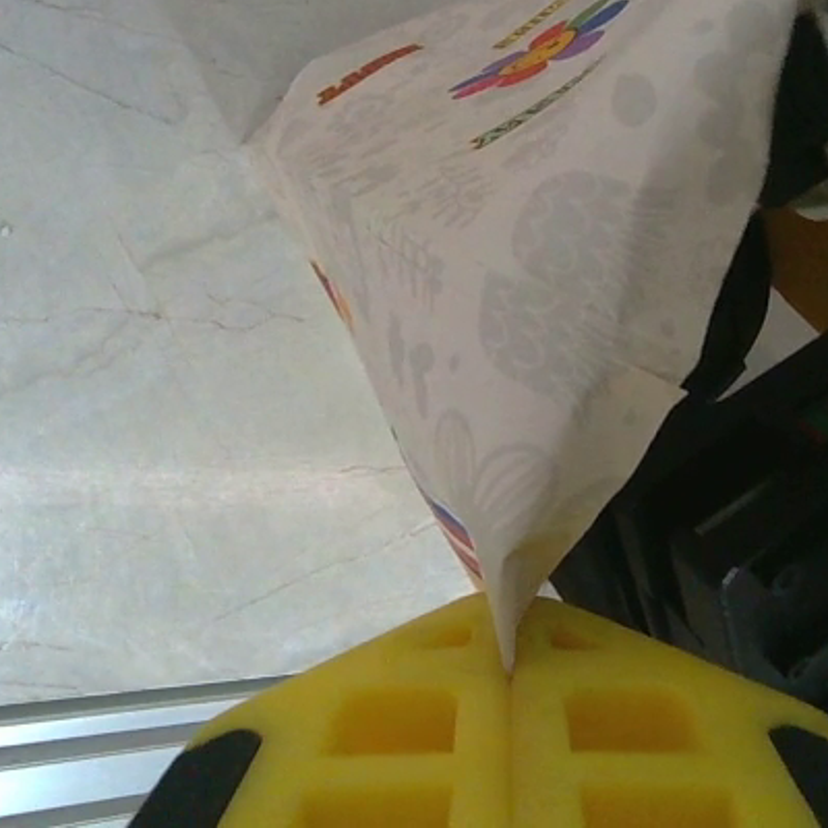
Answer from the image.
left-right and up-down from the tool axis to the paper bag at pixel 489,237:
2 mm left; 41 mm up
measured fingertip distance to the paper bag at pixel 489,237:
46 mm
